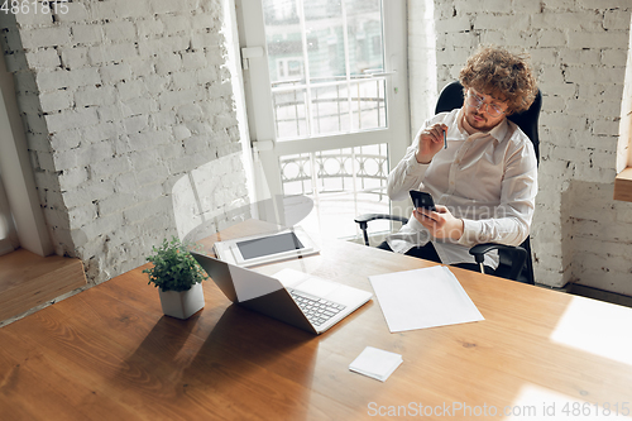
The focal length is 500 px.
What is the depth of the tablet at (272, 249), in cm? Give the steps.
Edges: (216, 258), (311, 239)
Real span ≈ 31.8 cm
Apparent span = √((311 - 216)² + (258 - 239)²) = 97 px
Distance = focal length · real span / apparent span = 500 · 31.8 / 97 = 163.9 cm
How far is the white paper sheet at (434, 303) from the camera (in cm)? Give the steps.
Edges: (369, 277), (484, 319)
Real span ≈ 31.9 cm
Apparent span = √((484 - 369)² + (319 - 277)²) = 122 px
Distance = focal length · real span / apparent span = 500 · 31.9 / 122 = 130.7 cm
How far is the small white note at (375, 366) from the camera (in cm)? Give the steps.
Edges: (348, 368), (402, 360)
Real span ≈ 11.6 cm
Apparent span = √((402 - 348)² + (368 - 360)²) = 55 px
Distance = focal length · real span / apparent span = 500 · 11.6 / 55 = 105.5 cm
